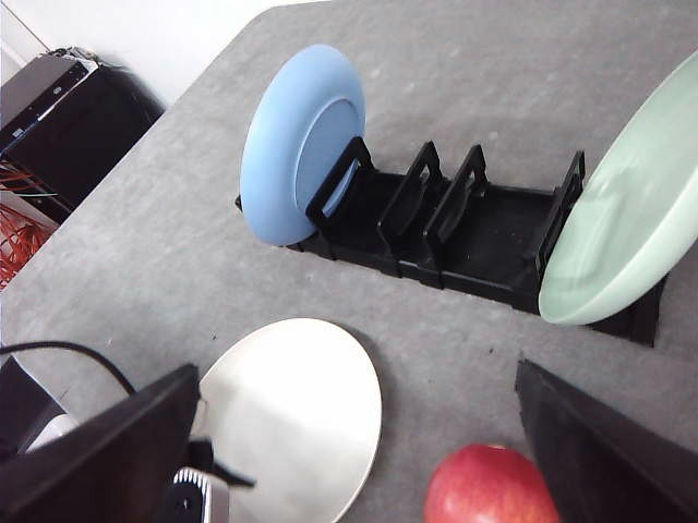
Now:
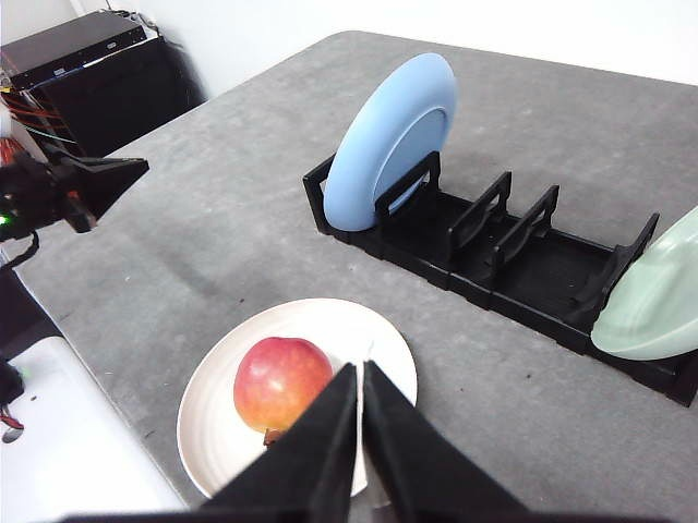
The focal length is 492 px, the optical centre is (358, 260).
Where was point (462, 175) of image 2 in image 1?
[401, 144]
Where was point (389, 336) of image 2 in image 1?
[348, 347]
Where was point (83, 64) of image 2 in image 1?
[37, 118]
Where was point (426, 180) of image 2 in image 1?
[359, 165]
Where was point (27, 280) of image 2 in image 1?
[26, 364]
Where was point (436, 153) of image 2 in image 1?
[358, 137]
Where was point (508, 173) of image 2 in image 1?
[429, 142]
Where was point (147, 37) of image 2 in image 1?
[89, 70]
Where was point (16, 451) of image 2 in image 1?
out of view
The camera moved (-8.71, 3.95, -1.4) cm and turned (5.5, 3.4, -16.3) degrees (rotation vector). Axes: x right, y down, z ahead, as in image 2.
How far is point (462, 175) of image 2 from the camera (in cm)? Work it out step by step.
Same point in image 1: (401, 144)
Lens distortion: small
Without the rotation = (401, 144) rotated by (-5.5, -3.4, 16.3) degrees = (395, 205)
Shift in x = 395 - 462 = -67 px
Pixels from centre = 395 - 358 = 37 px
Depth = (focal length · move right - pixels from centre · move ahead) / shift = (492 · (-8.71) - 37 · (-1.4)) / (-67) = (-4285.32 - (-51.8)) / (-67) = -4233.52 / (-67) = 63.2 cm
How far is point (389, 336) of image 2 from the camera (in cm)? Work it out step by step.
Same point in image 1: (348, 347)
Lens distortion: small
Without the rotation = (348, 347) rotated by (-5.5, -3.4, 16.3) degrees = (287, 386)
Shift in x = 287 - 389 = -102 px
Pixels from centre = 287 - 358 = -71 px
Depth = (focal length · move right - pixels from centre · move ahead) / shift = (492 · (-8.71) - (-71) · (-1.4)) / (-102) = (-4285.32 - 99.4) / (-102) = -4384.72 / (-102) = 43.0 cm
